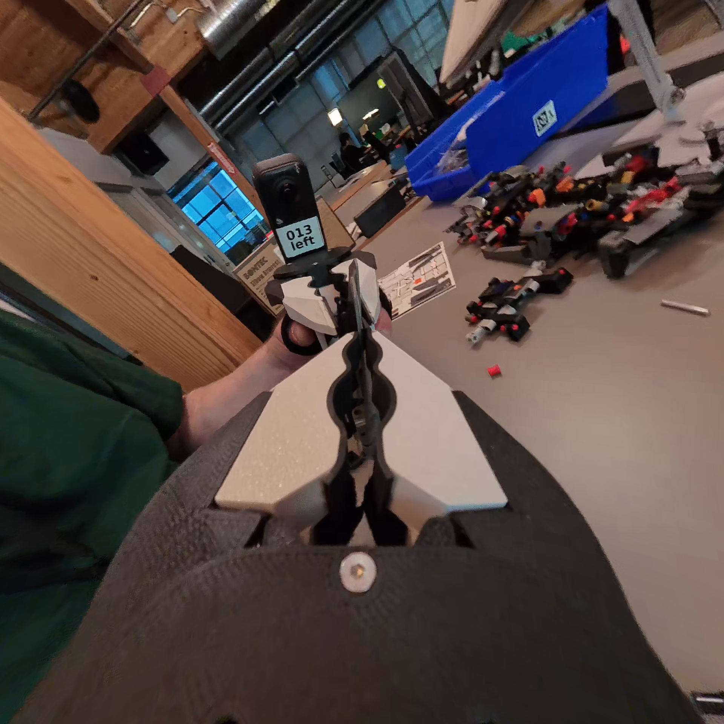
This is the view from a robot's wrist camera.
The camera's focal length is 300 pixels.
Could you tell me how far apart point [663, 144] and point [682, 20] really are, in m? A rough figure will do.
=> 4.09 m
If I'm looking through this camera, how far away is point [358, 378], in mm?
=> 144 mm
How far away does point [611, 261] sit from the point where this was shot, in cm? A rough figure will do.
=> 22 cm
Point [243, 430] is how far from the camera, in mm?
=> 81 mm
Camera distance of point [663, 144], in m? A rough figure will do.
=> 0.30 m
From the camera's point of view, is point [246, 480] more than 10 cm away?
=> No
